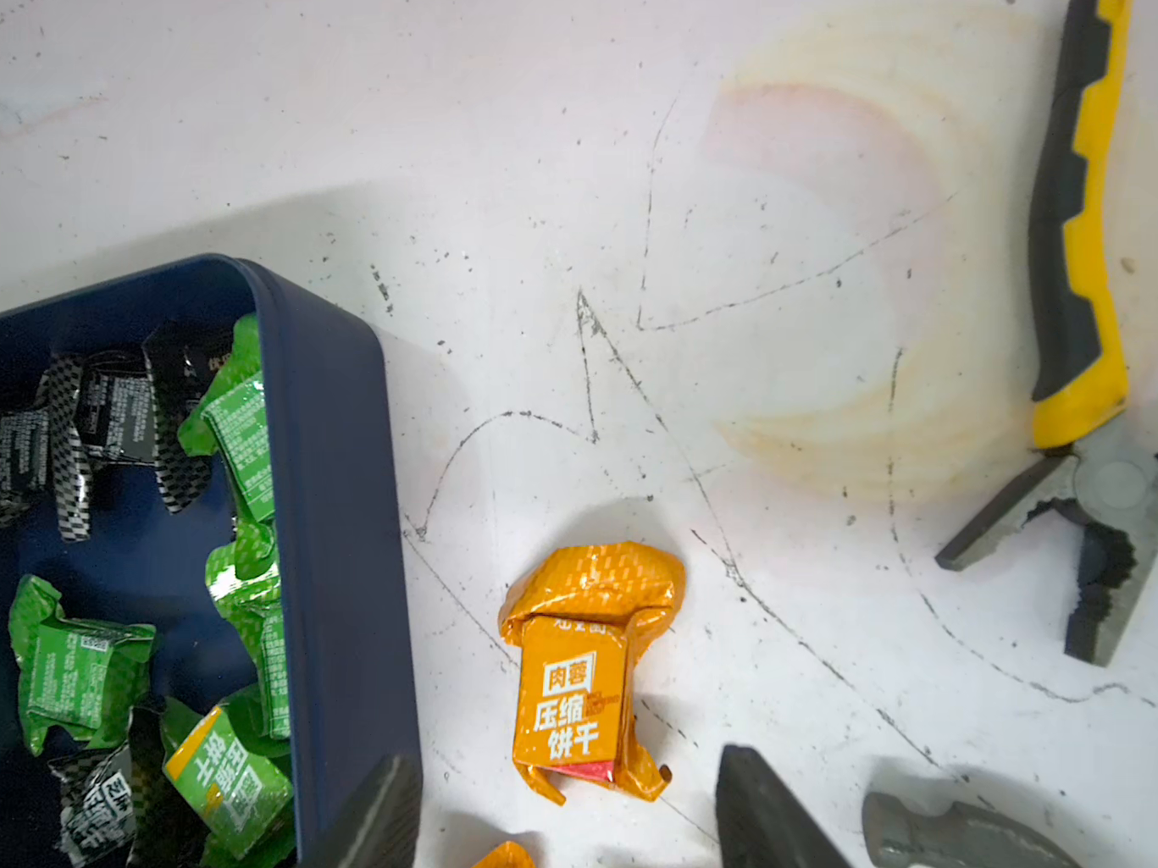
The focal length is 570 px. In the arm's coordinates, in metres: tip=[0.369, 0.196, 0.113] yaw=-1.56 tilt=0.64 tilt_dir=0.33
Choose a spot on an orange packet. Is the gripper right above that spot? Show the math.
Orange packet: at (595, 605)
Spot straight below the gripper: (624, 680)
Gap right in the picture ≈ -0.009 m
Gap up in the picture ≈ 0.020 m
Picture right, in the arm's axes = (cos(yaw), sin(yaw)) = (cos(-1.56), sin(-1.56)) = (0.011, -1.000)
Picture up, in the arm's axes = (-sin(yaw), cos(yaw)) = (1.000, 0.011)
Move = gap right · picture right + gap up · picture up = -0.009 · (0.011, -1.000) + 0.020 · (1.000, 0.011) = (0.020, 0.009) m
Target = tip + move = (0.369, 0.196) + (0.020, 0.009) = (0.389, 0.205) m
Length of the move = √(0.020² + 0.009²) = 0.022 m
Lined up (within 0.02 m)? 0.022 ≥ 0.02, so no
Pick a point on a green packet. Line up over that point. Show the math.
Green packet: at (228, 767)
Spot straight below the gripper: (624, 680)
Gap right in the picture ≈ -0.137 m
Gap up in the picture ≈ -0.035 m
Picture right, in the arm's axes = (cos(yaw), sin(yaw)) = (cos(-1.56), sin(-1.56)) = (0.011, -1.000)
Picture up, in the arm's axes = (-sin(yaw), cos(yaw)) = (1.000, 0.011)
Move = gap right · picture right + gap up · picture up = -0.137 · (0.011, -1.000) + (-0.035) · (1.000, 0.011) = (-0.037, 0.137) m
Target = tip + move = (0.369, 0.196) + (-0.037, 0.137) = (0.332, 0.333) m
Length of the move = √((-0.037)² + 0.137²) = 0.142 m
Already lined up (within 0.02 m)? 0.142 ≥ 0.02, so no
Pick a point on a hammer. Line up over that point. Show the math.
Hammer: at (990, 855)
Spot straight below the gripper: (624, 680)
Gap right in the picture ≈ 0.095 m
Gap up in the picture ≈ -0.037 m
Picture right, in the arm's axes = (cos(yaw), sin(yaw)) = (cos(-1.56), sin(-1.56)) = (0.011, -1.000)
Picture up, in the arm's axes = (-sin(yaw), cos(yaw)) = (1.000, 0.011)
Move = gap right · picture right + gap up · picture up = 0.095 · (0.011, -1.000) + (-0.037) · (1.000, 0.011) = (-0.036, -0.095) m
Target = tip + move = (0.369, 0.196) + (-0.036, -0.095) = (0.333, 0.101) m
Length of the move = √((-0.036)² + (-0.095)²) = 0.102 m
Already lined up (within 0.02 m)? 0.102 ≥ 0.02, so no
